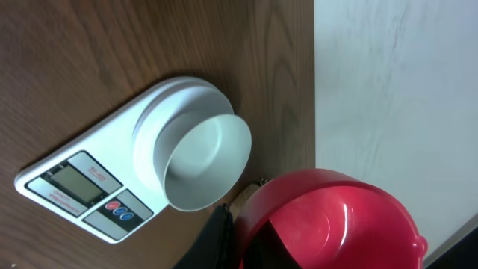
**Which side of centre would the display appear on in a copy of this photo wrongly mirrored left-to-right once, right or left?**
right

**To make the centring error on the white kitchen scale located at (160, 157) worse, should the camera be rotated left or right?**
right

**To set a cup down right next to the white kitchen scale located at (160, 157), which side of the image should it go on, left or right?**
left

